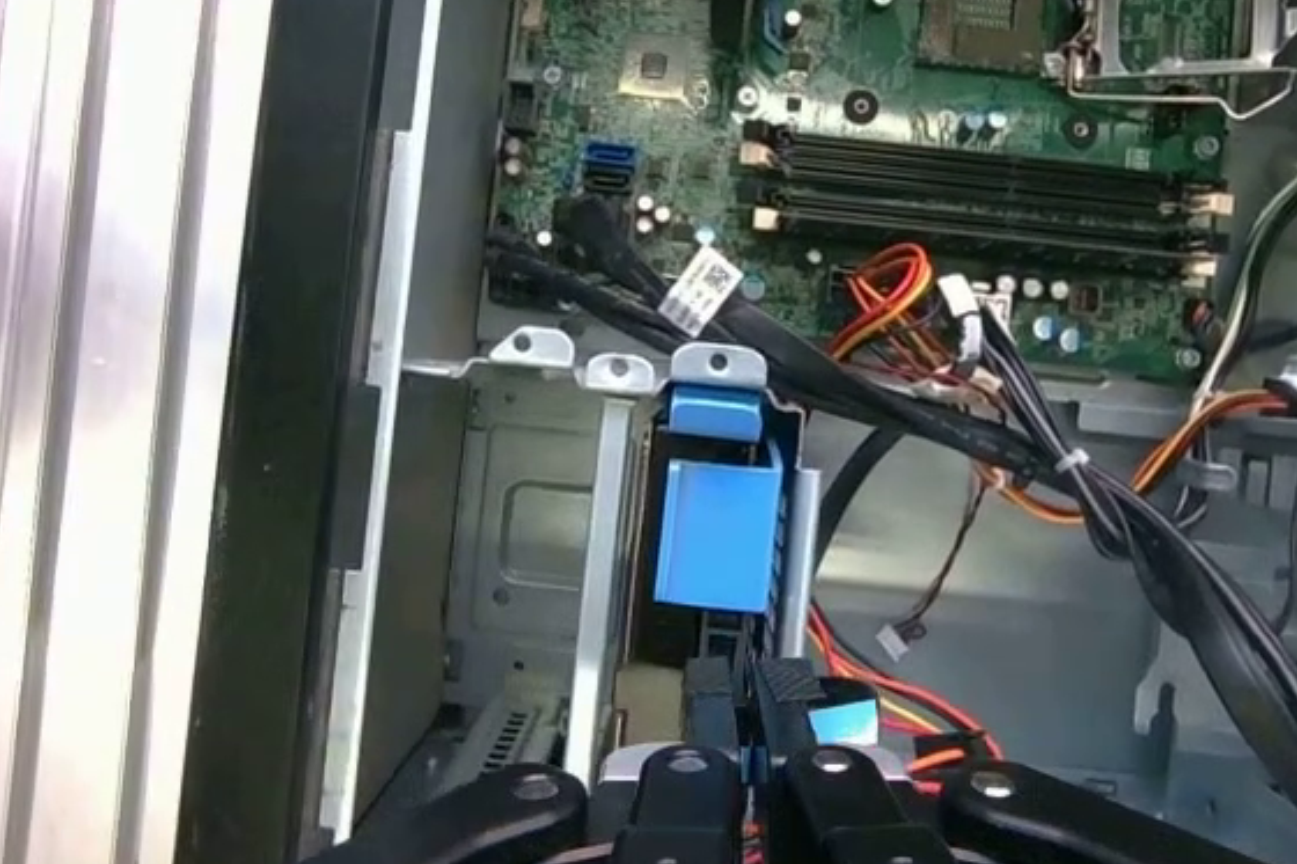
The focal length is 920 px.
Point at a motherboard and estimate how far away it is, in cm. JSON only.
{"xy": [837, 19], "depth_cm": 31.3}
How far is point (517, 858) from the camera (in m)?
0.099
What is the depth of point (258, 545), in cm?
15.2
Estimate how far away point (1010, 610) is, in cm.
32.4
